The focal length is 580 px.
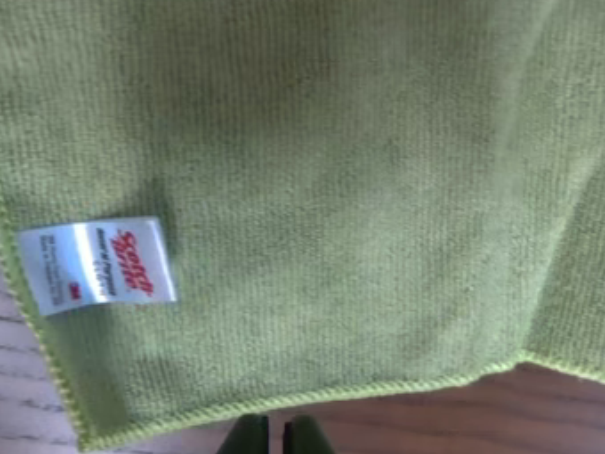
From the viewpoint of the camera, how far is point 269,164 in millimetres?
145

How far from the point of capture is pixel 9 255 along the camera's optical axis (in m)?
0.12

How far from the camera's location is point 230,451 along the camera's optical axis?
0.08 metres

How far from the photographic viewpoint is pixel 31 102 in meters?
0.12

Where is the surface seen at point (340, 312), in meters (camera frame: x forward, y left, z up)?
(0.163, -0.011, -0.024)

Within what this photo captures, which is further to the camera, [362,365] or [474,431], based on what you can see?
[474,431]

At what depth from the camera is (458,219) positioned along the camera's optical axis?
16.3 centimetres

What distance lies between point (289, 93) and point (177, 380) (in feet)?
0.26

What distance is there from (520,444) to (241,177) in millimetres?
135

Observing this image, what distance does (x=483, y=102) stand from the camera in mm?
158

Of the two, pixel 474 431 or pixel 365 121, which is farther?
pixel 474 431

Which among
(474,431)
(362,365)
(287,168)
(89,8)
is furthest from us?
(474,431)

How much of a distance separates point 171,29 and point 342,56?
42mm

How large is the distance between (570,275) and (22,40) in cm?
15.8

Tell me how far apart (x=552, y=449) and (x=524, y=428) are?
0.02 m

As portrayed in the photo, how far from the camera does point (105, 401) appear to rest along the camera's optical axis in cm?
14.0

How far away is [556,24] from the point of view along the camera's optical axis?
0.16 meters

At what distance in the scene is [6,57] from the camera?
0.400 ft

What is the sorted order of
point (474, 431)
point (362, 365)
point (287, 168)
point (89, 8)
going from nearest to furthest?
point (89, 8) → point (287, 168) → point (362, 365) → point (474, 431)

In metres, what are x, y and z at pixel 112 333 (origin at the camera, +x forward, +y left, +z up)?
(0.143, 0.048, -0.027)

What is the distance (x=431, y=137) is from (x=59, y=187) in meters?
0.10

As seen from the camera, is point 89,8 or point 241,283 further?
point 241,283

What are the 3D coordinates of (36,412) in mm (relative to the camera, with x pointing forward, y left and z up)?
(150, 71, -50)
